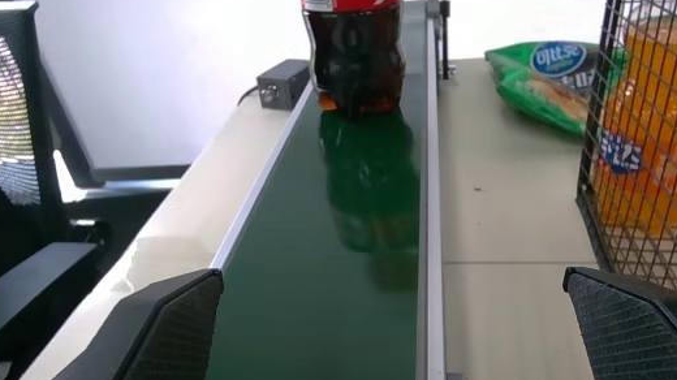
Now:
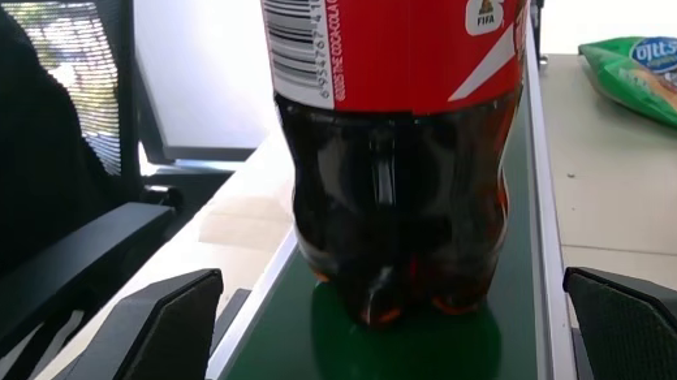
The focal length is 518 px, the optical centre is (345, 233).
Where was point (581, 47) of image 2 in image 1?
[487, 53]
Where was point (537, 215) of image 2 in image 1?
[424, 258]
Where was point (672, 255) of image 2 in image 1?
[565, 263]
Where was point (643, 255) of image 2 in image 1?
[541, 265]
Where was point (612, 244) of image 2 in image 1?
[513, 256]
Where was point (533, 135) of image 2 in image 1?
[427, 169]
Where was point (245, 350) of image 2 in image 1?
out of view
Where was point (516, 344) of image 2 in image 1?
out of view
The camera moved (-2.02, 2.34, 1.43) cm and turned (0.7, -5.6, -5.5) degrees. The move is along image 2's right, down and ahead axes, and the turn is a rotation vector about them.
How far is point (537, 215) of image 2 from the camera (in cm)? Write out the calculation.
Same point in image 1: (424, 258)
Lens distortion: small
With the camera's turn undone = (424, 258) rotated by (-0.7, 5.6, 5.5) degrees = (474, 275)
Shift in x = 474 - 537 = -63 px
Pixels from centre = 474 - 345 = 129 px
Depth = (focal length * move right - pixels from centre * move ahead) / shift = (518 * (-2.02) - 129 * 1.43) / (-63) = (-1046.36 - 184.47) / (-63) = -1230.83 / (-63) = 19.5 cm
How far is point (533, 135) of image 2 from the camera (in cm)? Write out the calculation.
Same point in image 1: (427, 169)
Lens distortion: small
With the camera's turn undone = (427, 169) rotated by (-0.7, 5.6, 5.5) degrees = (485, 185)
Shift in y = 185 - 135 = 50 px
Pixels from centre = 185 - 233 = -48 px
Depth = (focal length * move down - pixels from centre * move ahead) / shift = (518 * 2.34 - (-48) * 1.43) / 50 = (1212.12 - (-68.64)) / 50 = 1280.76 / 50 = 25.6 cm
